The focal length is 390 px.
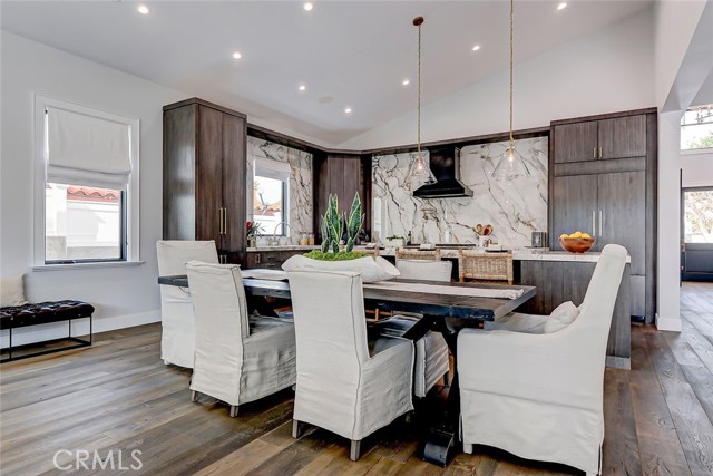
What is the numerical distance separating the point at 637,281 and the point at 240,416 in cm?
484

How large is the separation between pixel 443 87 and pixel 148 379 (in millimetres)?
5547

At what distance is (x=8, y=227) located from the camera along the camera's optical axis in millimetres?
3537

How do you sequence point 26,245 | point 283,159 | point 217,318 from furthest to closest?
point 283,159
point 26,245
point 217,318

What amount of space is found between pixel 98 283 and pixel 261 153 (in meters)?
2.79

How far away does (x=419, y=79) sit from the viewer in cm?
545

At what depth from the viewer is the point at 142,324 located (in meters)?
4.54

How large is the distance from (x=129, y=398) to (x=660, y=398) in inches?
133

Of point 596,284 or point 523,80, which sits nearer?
point 596,284

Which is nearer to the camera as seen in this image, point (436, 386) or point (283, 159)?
point (436, 386)

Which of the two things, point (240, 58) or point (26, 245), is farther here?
point (240, 58)

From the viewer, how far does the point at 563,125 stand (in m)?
5.12

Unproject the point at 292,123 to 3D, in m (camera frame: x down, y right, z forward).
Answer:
(-1.83, -1.02, 6.29)

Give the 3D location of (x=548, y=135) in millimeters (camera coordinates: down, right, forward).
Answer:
(-1457, 2731, 5609)

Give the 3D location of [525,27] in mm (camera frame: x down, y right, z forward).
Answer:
(-2678, 2146, 5020)

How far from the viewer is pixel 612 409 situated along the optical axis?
2371 mm

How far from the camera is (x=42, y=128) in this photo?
375 centimetres

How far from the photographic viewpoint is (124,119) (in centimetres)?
437

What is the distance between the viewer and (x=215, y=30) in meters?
3.96

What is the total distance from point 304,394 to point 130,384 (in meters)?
1.52

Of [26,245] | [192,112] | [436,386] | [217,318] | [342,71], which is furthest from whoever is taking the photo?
[342,71]

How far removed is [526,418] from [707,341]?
11.6 ft

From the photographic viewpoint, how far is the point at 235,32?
4051 mm
